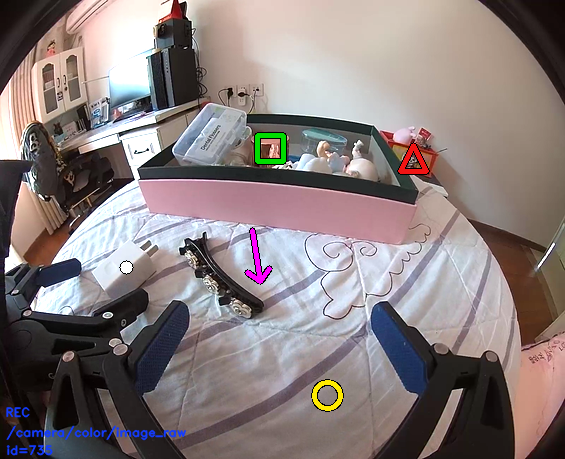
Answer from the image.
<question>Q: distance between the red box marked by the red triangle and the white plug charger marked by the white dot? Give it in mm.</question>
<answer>approximately 1284 millimeters</answer>
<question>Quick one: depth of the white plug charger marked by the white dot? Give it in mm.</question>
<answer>approximately 140 millimeters</answer>
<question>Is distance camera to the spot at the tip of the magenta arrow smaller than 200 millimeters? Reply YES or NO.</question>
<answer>YES</answer>
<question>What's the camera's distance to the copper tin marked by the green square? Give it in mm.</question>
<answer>approximately 228 millimeters</answer>
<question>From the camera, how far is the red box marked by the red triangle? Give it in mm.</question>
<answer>approximately 964 millimeters</answer>
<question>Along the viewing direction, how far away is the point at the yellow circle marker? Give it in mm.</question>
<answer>approximately 98 millimeters</answer>
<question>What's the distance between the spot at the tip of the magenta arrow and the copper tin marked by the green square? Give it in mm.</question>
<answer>approximately 151 millimeters</answer>
